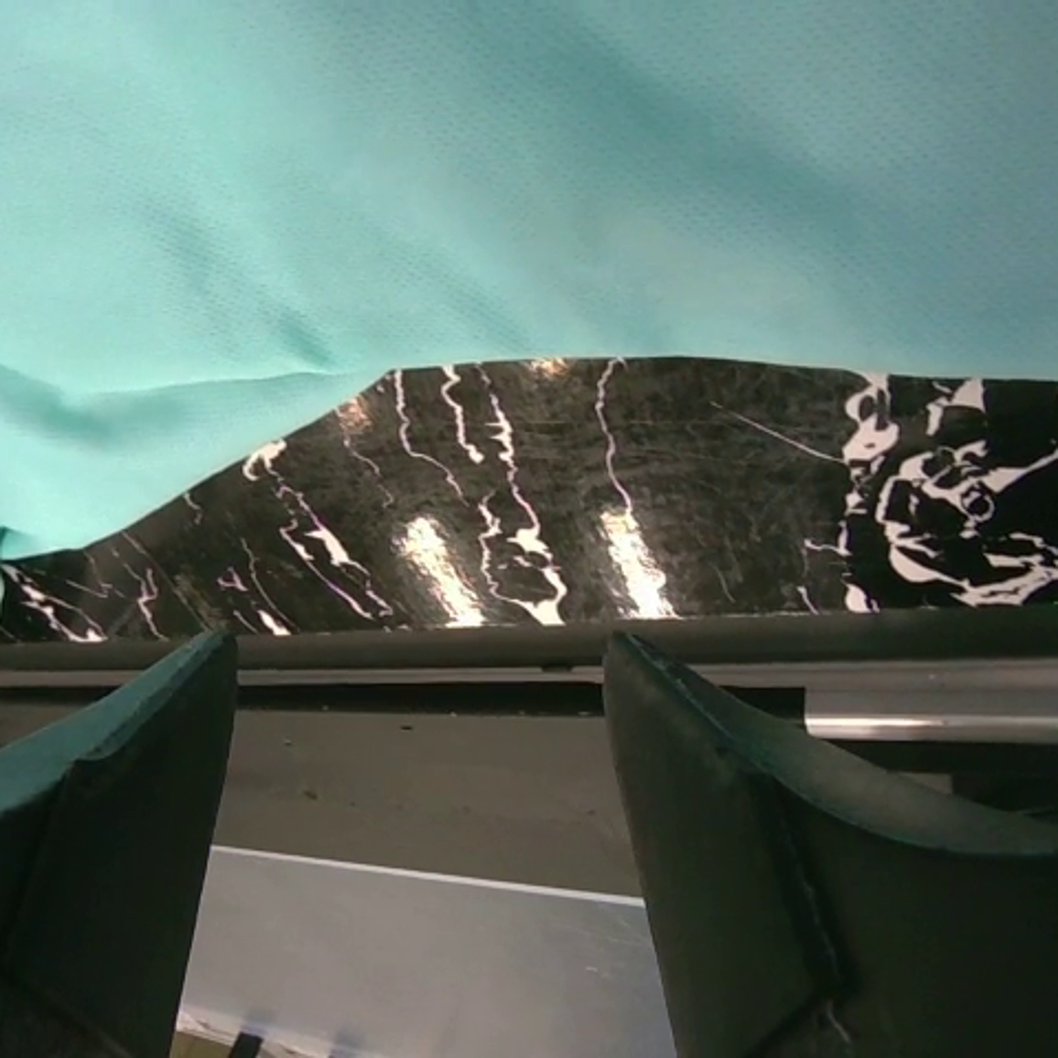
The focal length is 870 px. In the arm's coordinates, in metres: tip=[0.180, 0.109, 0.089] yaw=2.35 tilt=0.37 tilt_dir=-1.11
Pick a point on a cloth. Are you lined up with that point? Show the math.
Cloth: at (49, 254)
Spot straight below the gripper: (537, 395)
Offset right in the picture ~ -0.107 m
Offset up in the picture ~ 0.033 m
Picture right, in the arm's axes = (cos(yaw), sin(yaw)) = (cos(2.35), sin(2.35)) = (-0.703, 0.711)
Picture up, in the arm's axes = (-sin(yaw), cos(yaw)) = (-0.711, -0.703)
Move = offset right * picture right + offset up * picture up = -0.107 * (-0.703, 0.711) + 0.033 * (-0.711, -0.703) = (0.052, -0.099) m
Goal = tip + move = (0.180, 0.109) + (0.052, -0.099) = (0.232, 0.010) m
Distance to move = sqrt(0.052**2 + (-0.099)**2) = 0.112 m
Lined up (within 0.02 m)? 0.112 >= 0.02, so no
